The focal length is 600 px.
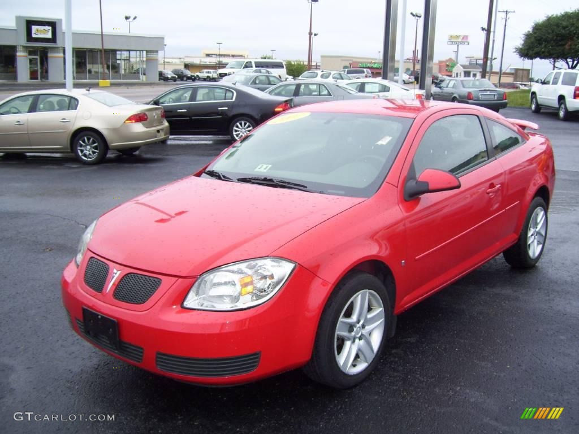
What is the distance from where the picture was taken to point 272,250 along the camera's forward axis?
118 inches

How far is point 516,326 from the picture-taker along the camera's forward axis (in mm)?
4250

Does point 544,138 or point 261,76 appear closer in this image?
point 544,138

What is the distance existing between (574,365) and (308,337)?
181 cm

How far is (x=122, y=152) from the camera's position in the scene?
526 inches

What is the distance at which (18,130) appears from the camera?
11.8m

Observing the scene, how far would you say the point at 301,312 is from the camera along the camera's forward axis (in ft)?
9.74

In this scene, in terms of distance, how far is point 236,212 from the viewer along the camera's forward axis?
345 cm

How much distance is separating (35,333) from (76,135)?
8443 millimetres

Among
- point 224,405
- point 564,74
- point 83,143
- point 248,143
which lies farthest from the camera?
point 564,74

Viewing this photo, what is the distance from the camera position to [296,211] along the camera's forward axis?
339 centimetres

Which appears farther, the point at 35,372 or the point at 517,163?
the point at 517,163

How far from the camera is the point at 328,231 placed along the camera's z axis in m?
3.21

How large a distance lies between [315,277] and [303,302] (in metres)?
0.14

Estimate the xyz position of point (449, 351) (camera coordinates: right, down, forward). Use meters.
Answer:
(1.02, 0.86, 3.85)

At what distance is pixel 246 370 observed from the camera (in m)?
2.90

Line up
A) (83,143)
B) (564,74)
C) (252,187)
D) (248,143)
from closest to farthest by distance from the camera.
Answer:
(252,187)
(248,143)
(83,143)
(564,74)

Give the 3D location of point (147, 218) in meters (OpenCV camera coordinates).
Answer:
(-0.83, 0.01, 3.51)

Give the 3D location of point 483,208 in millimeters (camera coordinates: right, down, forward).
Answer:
(1421, -64, 4418)

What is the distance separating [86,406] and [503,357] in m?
2.48

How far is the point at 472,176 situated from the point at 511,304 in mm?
1078

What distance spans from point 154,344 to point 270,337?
21.8 inches

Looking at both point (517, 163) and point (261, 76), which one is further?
point (261, 76)
